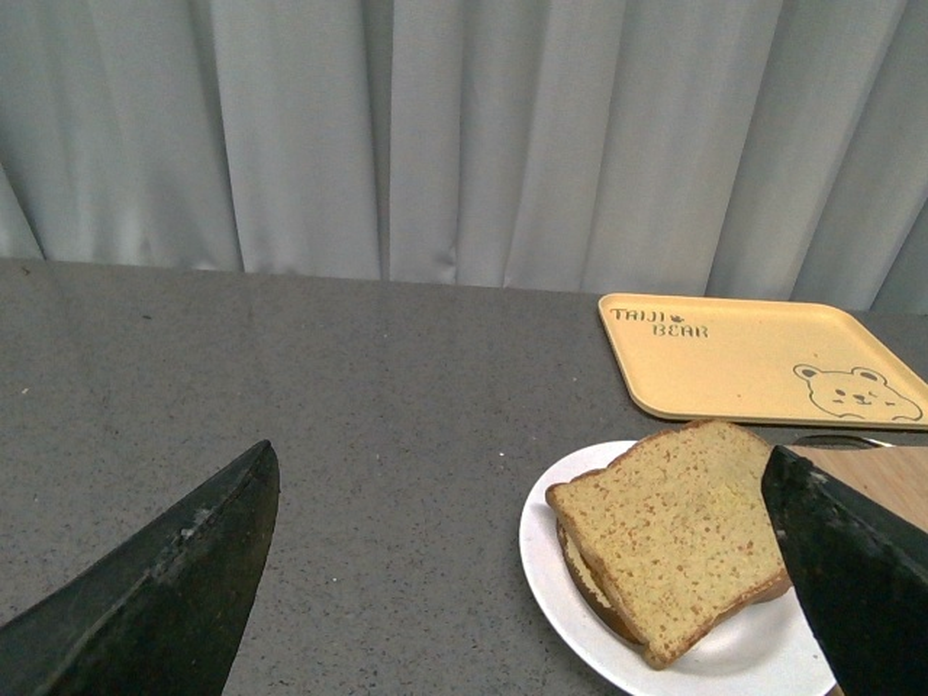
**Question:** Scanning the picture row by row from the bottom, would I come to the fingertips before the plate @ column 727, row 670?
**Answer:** no

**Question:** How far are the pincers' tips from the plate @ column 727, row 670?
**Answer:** 0.301 m

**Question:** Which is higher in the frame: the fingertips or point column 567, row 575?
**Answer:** the fingertips

